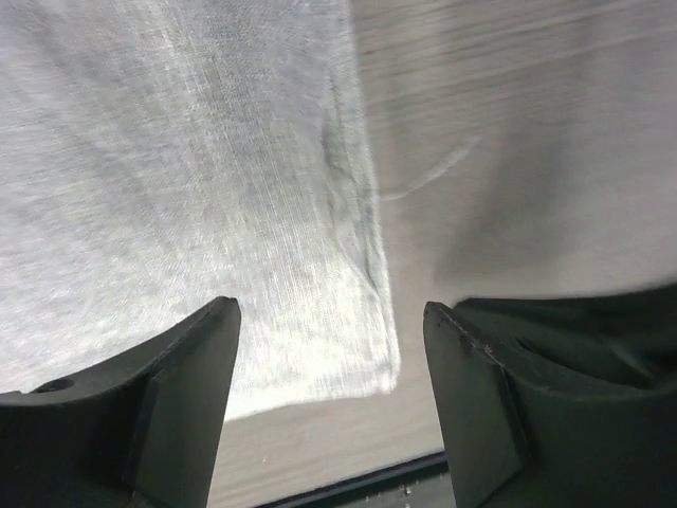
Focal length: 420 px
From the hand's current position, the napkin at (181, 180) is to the left.
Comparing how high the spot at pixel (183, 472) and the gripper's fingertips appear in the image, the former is lower.
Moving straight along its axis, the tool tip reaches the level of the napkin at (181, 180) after 5 cm.
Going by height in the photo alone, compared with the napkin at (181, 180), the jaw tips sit lower.
